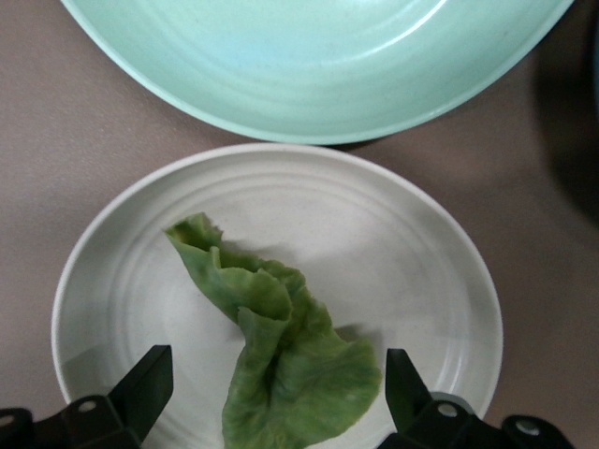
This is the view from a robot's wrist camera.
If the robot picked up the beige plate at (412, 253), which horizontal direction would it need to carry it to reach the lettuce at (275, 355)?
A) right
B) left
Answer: B) left
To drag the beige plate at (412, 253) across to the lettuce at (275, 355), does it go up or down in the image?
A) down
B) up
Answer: A) down
